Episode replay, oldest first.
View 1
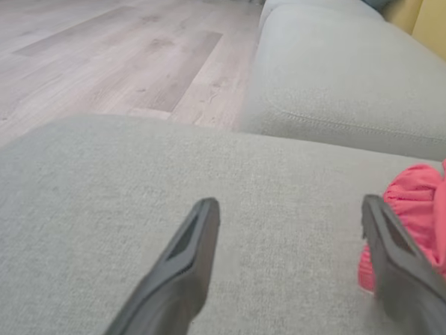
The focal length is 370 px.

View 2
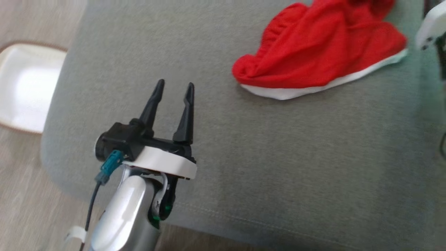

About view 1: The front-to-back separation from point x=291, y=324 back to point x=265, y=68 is 55.9 centimeters.
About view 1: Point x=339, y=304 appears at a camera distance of 21.7 centimeters.
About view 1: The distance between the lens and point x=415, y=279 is 6.8 centimeters.
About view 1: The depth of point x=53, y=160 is 35.8 centimeters.
